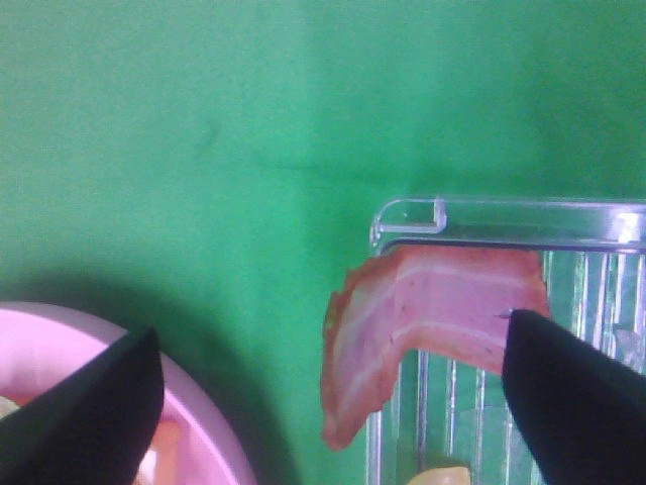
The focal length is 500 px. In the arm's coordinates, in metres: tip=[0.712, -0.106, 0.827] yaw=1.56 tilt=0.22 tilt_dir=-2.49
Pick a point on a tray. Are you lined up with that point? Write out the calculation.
Tray: at (447, 416)
Spot straight below the gripper: (323, 355)
Error right in the image: about 0.042 m
Error up in the image: about -0.060 m
Image right, in the arm's axes = (cos(yaw), sin(yaw)) = (cos(1.56), sin(1.56)) = (0.011, 1.000)
Image up, in the arm's axes = (-sin(yaw), cos(yaw)) = (-1.000, 0.011)
Move = error right * image right + error up * image up = 0.042 * (0.011, 1.000) + (-0.060) * (-1.000, 0.011) = (0.060, 0.041) m
New position = tip + move = (0.712, -0.106) + (0.060, 0.041) = (0.772, -0.065) m
Length of the move = sqrt(0.060^2 + 0.041^2) = 0.073 m
Lined up (within 0.02 m)? 0.073 >= 0.02, so no
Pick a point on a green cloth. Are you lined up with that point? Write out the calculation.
Green cloth: at (205, 154)
Spot straight below the gripper: (323, 355)
Error right in the image: about -0.060 m
Error up in the image: about 0.041 m
Image right, in the arm's axes = (cos(yaw), sin(yaw)) = (cos(1.56), sin(1.56)) = (0.011, 1.000)
Image up, in the arm's axes = (-sin(yaw), cos(yaw)) = (-1.000, 0.011)
Move = error right * image right + error up * image up = -0.060 * (0.011, 1.000) + 0.041 * (-1.000, 0.011) = (-0.042, -0.060) m
New position = tip + move = (0.712, -0.106) + (-0.042, -0.060) = (0.670, -0.166) m
Length of the move = sqrt((-0.042)^2 + (-0.060)^2) = 0.073 m
Lined up (within 0.02 m)? 0.073 >= 0.02, so no
